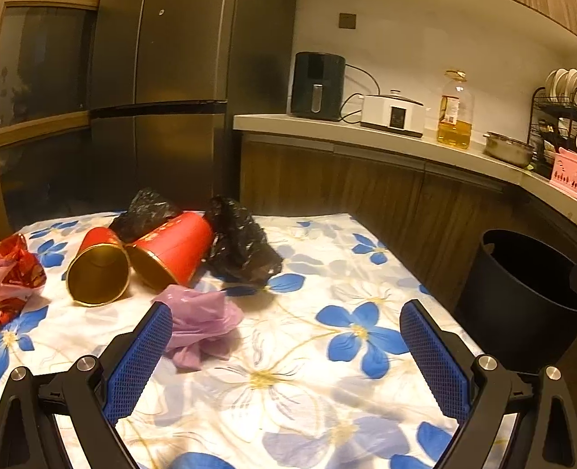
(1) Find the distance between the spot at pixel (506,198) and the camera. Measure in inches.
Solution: 27.8 in, roughly.
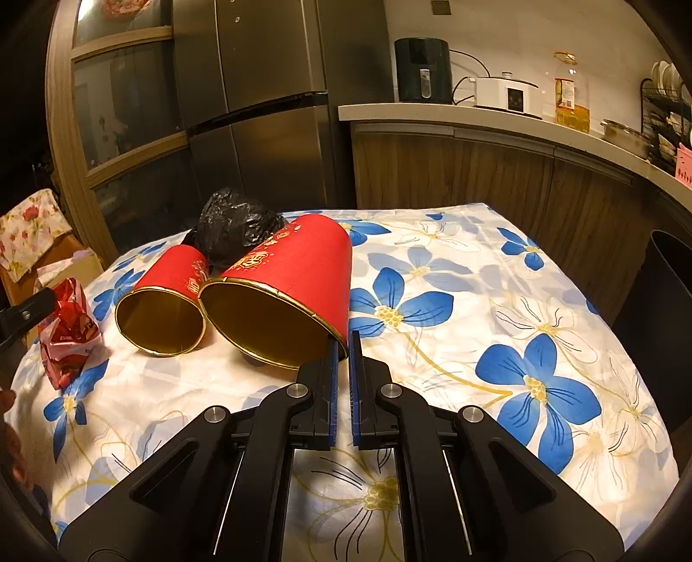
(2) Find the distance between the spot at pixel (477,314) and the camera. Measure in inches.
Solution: 7.2 in, roughly.
